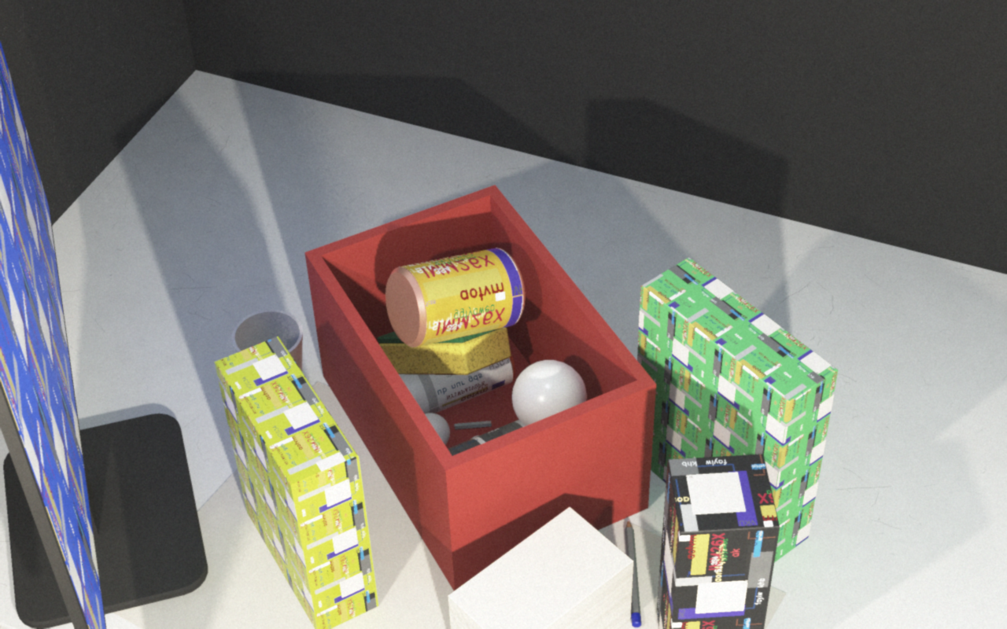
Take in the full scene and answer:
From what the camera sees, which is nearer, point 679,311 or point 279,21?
point 679,311

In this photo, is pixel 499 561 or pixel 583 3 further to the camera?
pixel 583 3

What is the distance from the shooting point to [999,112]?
5.210ft

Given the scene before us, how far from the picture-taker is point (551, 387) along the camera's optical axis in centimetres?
142.3

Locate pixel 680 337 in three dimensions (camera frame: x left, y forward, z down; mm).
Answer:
(-150, 1383, 20)

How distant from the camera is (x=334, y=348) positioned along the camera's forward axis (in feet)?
5.06

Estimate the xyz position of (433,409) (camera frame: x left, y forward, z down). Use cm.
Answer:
(6.7, 156.5, 9.1)

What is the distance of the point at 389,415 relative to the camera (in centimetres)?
143.4

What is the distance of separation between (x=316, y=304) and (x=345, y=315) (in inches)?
3.92

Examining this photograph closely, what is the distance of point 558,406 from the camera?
1.42 m

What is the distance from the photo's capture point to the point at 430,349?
4.990 ft

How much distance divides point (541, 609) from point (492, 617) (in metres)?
0.04

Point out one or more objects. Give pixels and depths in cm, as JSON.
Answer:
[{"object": "box", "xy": [299, 483], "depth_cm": 127.4}]

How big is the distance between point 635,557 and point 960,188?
536mm

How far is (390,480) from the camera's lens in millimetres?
1521

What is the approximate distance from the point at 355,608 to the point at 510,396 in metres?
0.29

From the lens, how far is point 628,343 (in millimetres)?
1658
